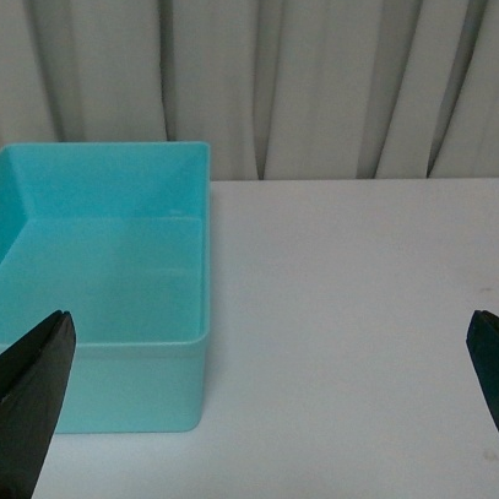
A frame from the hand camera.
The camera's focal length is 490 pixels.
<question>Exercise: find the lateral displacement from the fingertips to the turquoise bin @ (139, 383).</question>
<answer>left 2.3 inches</answer>
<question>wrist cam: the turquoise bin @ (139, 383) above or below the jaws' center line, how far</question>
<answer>down 7.0 inches</answer>
